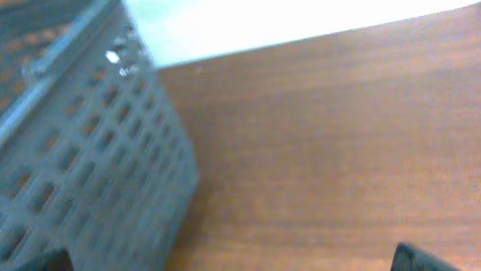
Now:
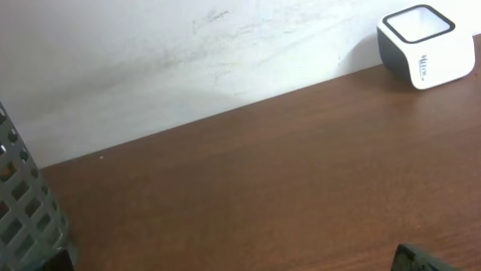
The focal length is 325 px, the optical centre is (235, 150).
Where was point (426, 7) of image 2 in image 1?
out of view
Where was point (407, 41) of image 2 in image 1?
out of view
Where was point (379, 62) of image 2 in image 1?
out of view
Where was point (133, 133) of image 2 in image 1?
[229, 45]
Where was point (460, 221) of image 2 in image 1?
out of view
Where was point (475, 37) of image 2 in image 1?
out of view
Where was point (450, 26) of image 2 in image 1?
out of view
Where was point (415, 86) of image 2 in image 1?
out of view
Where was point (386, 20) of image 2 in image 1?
out of view
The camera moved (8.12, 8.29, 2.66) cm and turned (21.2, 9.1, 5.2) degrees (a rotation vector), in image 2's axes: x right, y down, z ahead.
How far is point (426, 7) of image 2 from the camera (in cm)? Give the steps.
In image 1: out of view, so can't triangulate
Estimated depth ≈ 49.7 cm
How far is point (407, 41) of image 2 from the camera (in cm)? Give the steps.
In image 1: out of view, so can't triangulate
Estimated depth ≈ 46.5 cm
